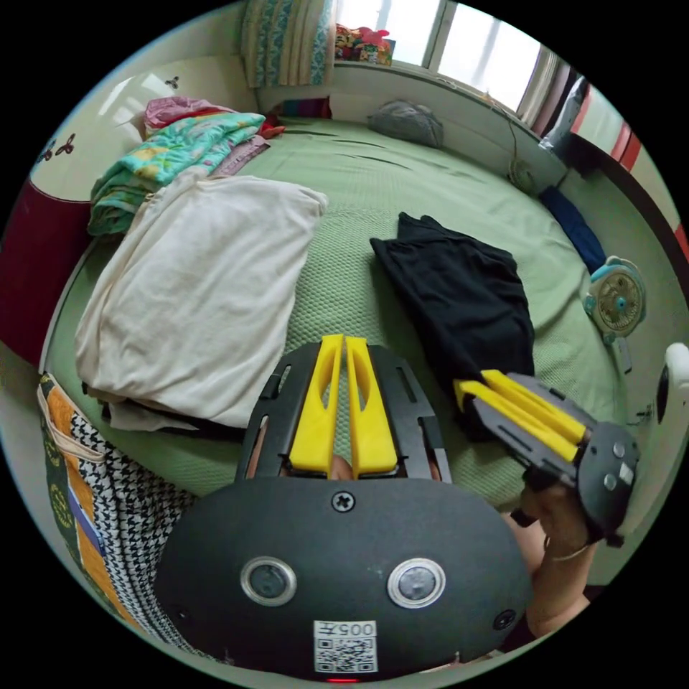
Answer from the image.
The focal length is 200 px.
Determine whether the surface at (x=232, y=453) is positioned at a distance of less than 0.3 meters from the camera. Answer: yes
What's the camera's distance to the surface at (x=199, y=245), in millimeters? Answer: ~147 millimeters
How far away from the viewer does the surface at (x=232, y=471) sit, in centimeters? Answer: ~17.7 centimeters
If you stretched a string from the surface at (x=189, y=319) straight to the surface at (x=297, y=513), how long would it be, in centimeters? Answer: ~18.3 centimeters
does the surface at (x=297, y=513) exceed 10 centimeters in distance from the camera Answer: no
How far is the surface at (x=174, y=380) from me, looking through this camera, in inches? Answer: ~5.6 inches
